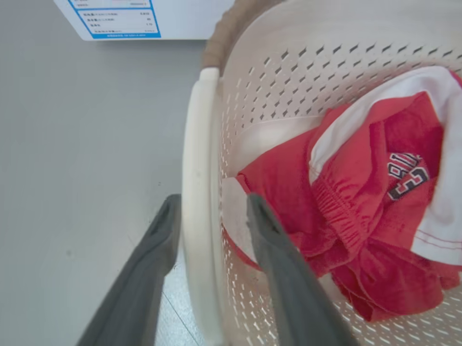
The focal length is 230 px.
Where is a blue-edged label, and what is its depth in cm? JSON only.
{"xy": [118, 18], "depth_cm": 20.7}
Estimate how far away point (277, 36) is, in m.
0.141
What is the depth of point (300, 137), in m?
0.209
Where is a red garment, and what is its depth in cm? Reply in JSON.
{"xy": [359, 201], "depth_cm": 15.6}
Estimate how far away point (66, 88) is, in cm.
24.4
